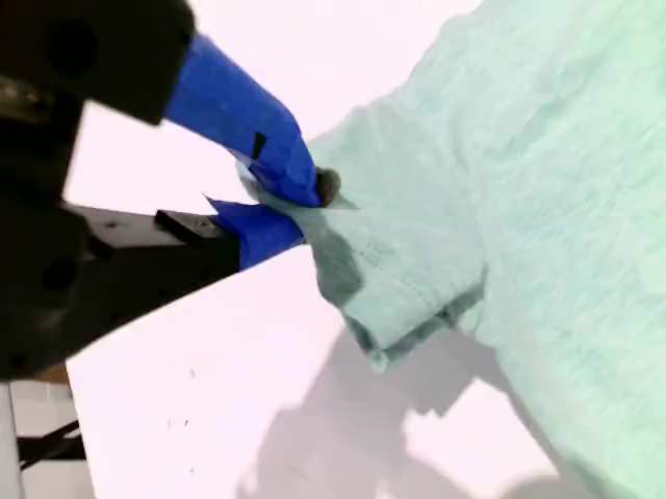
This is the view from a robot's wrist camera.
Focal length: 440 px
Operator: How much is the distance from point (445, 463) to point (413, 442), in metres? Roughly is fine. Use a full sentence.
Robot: Point (413, 442) lies at a distance from point (445, 463) of about 0.01 metres.
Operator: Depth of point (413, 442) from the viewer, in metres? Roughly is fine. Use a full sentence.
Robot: Relative to the camera, point (413, 442) sits at a depth of 0.14 metres.
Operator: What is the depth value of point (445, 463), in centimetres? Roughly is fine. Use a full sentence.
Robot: Point (445, 463) sits 13 centimetres from the camera.
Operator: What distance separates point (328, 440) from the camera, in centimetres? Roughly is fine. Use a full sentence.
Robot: Point (328, 440) has a depth from the camera of 16 centimetres.
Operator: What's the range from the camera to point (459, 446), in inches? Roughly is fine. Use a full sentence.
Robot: Point (459, 446) appears at a camera distance of 5 inches.
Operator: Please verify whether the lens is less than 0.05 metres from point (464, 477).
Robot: no
